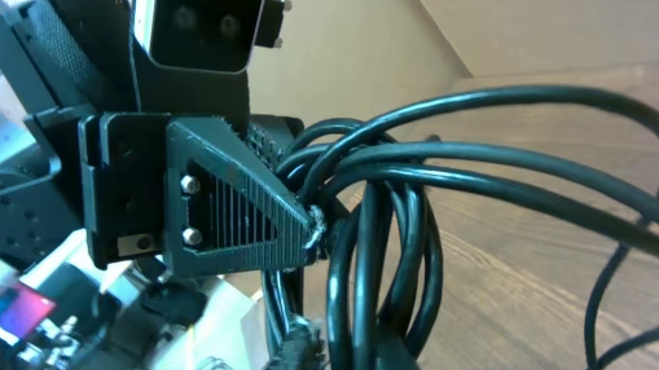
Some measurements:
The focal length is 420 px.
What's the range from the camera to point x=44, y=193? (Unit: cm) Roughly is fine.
24 centimeters.
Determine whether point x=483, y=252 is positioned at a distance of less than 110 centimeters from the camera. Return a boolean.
true
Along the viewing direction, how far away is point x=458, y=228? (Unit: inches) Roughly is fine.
26 inches or so.
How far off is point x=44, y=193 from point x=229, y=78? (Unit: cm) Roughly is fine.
It's about 14 centimeters.
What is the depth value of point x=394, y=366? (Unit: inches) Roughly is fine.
Around 3 inches.
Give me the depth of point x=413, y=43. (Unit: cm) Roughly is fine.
I'd estimate 103 centimeters.
